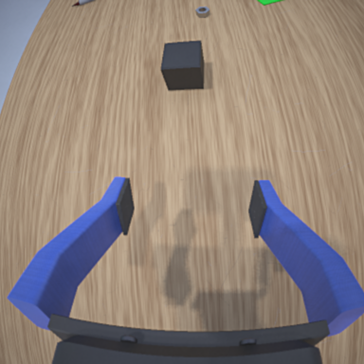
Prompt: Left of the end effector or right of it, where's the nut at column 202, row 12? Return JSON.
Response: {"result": "right"}

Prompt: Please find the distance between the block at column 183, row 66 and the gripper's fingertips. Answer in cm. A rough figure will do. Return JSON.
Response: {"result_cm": 13}

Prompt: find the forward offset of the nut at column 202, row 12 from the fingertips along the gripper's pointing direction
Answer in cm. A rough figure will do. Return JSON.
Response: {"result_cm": 25}

